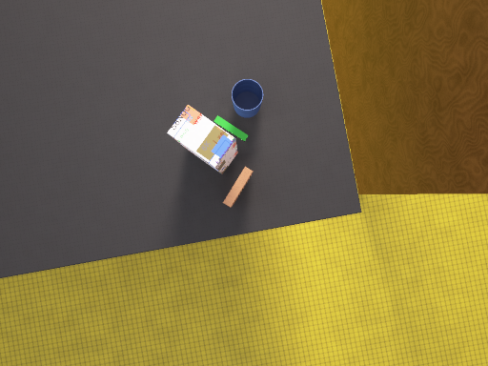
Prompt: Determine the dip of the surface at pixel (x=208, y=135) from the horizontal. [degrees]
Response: 0

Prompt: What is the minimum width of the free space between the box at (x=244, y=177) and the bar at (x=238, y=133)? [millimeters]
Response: 56

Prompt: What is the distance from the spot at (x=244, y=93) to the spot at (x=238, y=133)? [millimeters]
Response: 78

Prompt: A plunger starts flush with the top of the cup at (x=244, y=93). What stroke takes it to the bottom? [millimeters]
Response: 66

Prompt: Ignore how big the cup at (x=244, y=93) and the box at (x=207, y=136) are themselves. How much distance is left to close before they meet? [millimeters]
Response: 58

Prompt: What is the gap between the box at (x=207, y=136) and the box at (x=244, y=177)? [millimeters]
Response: 31

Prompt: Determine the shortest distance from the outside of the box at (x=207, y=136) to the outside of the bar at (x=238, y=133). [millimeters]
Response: 22

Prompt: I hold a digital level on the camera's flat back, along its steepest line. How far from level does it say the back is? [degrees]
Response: 2

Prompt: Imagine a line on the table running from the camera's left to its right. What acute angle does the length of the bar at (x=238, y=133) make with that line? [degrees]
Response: 33

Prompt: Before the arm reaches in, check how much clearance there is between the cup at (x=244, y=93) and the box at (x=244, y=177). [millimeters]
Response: 99

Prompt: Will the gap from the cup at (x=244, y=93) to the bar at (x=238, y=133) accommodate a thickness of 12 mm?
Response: yep

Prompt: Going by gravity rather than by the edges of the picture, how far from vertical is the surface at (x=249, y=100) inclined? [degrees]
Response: 90

